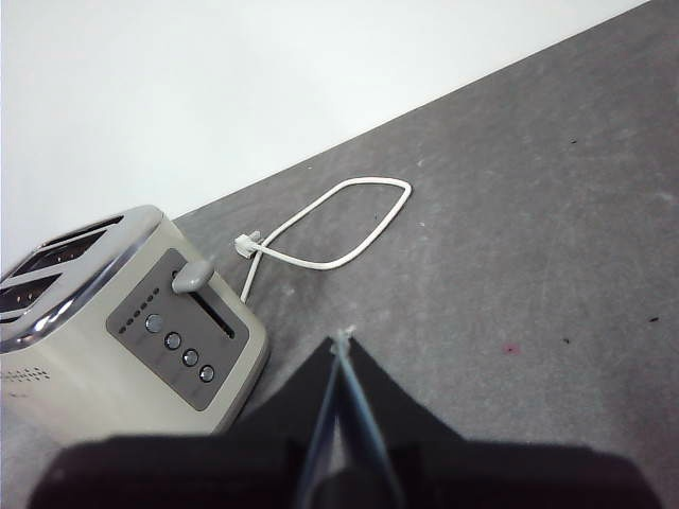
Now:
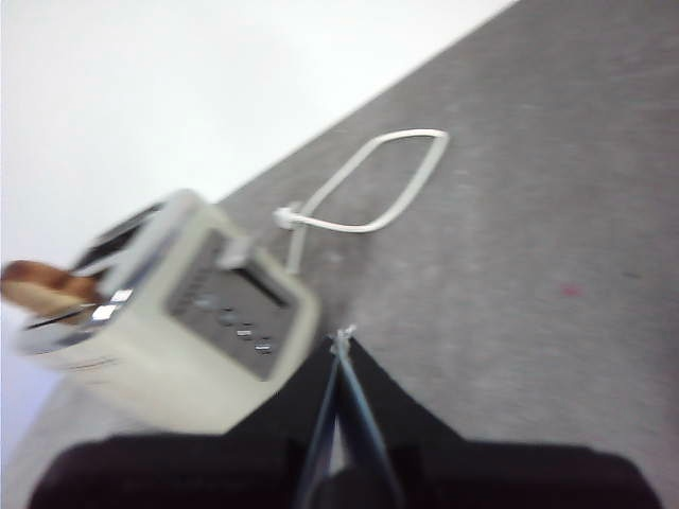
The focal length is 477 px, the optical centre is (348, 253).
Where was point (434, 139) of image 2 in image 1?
[399, 189]
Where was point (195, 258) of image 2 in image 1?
[149, 276]
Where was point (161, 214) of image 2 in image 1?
[119, 228]
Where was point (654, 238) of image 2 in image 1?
[589, 308]
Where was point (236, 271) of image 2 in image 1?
[190, 295]
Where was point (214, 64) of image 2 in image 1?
[194, 87]
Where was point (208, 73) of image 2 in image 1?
[186, 95]
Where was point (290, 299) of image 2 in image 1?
[240, 328]
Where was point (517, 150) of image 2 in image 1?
[474, 210]
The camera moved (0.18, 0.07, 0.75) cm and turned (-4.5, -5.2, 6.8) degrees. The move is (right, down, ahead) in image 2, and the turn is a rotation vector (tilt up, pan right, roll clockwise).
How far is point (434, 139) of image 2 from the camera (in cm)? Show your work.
In image 1: (399, 189)
Lens distortion: small
Corrected for the turn = (399, 189) rotated by (4.5, 5.2, -6.8) degrees = (434, 141)
Disparity in y = 141 - 139 = 2 px, too small to triangulate
Estimated depth ≈ 56.8 cm
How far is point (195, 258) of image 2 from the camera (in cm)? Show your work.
In image 1: (149, 276)
Lens distortion: small
Corrected for the turn = (149, 276) rotated by (4.5, 5.2, -6.8) degrees = (200, 259)
Disparity in x = 200 - 195 = 5 px, too small to triangulate
Estimated depth ≈ 36.3 cm
